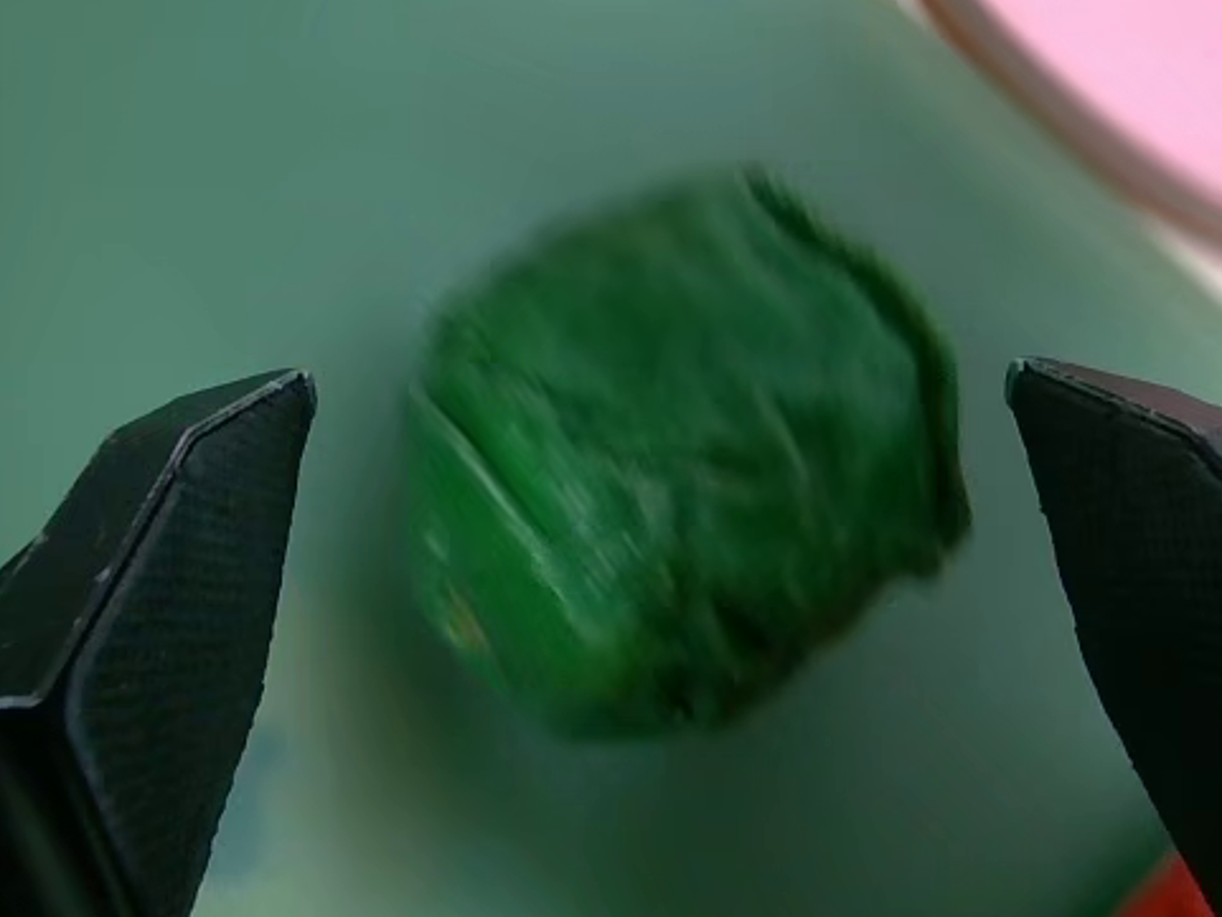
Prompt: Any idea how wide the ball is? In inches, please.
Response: Roughly 2.3 inches.

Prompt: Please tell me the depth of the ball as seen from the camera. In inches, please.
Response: Roughly 3.8 inches.

